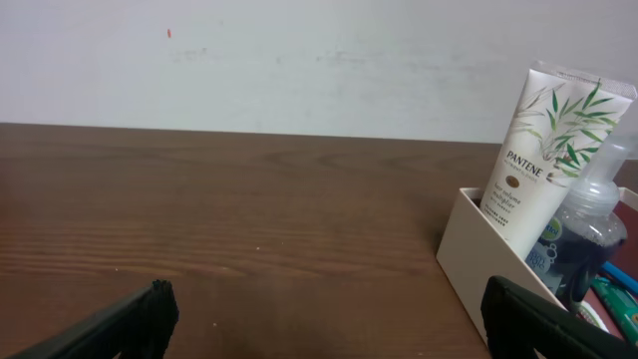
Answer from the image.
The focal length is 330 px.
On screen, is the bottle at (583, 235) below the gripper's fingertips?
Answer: no
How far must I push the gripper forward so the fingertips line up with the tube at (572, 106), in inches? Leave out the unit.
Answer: 5.9
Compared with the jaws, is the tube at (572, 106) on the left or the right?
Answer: right
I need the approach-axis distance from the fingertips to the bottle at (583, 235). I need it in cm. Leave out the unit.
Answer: 14.3
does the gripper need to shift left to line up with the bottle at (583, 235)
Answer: no
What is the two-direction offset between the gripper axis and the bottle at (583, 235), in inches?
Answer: 8.4 to the right, 3.2 down
